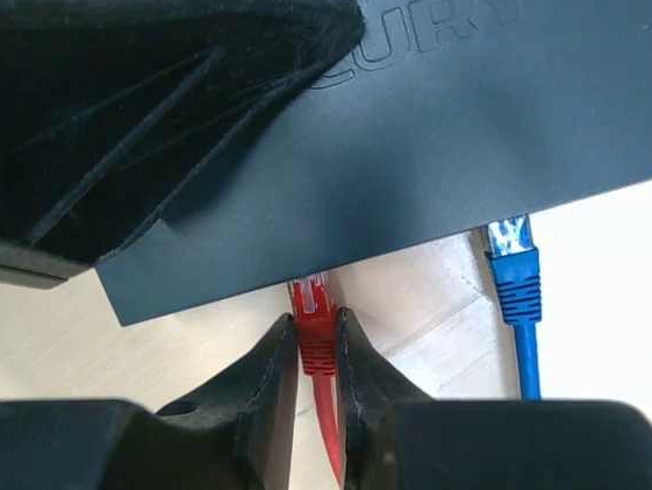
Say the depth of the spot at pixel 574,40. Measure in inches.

About 4.0 in.

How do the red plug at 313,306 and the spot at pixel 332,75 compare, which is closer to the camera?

The nearer one is the spot at pixel 332,75.

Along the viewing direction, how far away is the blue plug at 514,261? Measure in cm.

The blue plug at 514,261 sits about 12.8 cm away.

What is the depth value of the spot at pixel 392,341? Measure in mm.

That's 155 mm.

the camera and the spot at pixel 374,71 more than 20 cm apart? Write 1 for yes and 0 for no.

0

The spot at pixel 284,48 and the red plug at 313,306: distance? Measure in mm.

Straight line: 73 mm.

